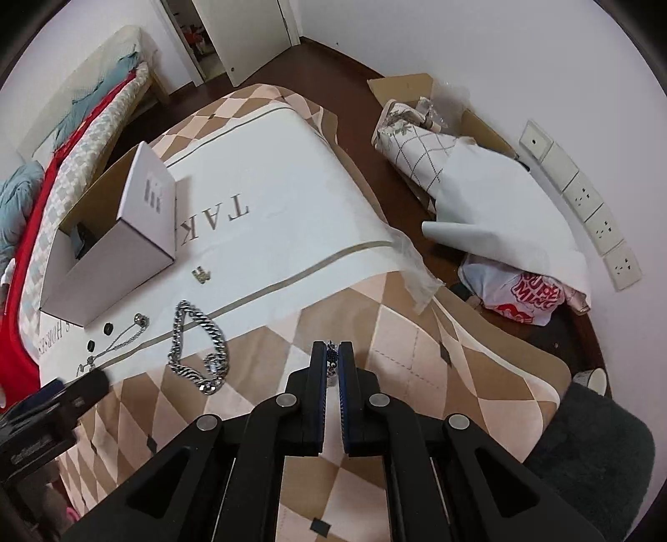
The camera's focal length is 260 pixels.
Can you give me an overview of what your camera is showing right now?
Your black gripper is over a table with a brown and cream diamond-patterned cover, where a chunky silver chain, a thinner chain and an open box are lying. A bed with red and patterned fabric is at the left, and a door stands open at the back. On the right, bags and an open cardboard box sit beside a pale wall.
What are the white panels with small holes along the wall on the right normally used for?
Plugging in electrical devices
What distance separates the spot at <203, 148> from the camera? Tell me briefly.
Depth: 10.1 inches.
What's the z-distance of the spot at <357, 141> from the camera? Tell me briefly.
Depth: 33.1 inches.
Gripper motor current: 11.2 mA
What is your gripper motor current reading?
11.2 mA
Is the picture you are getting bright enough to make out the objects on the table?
Yes, it's bright enough
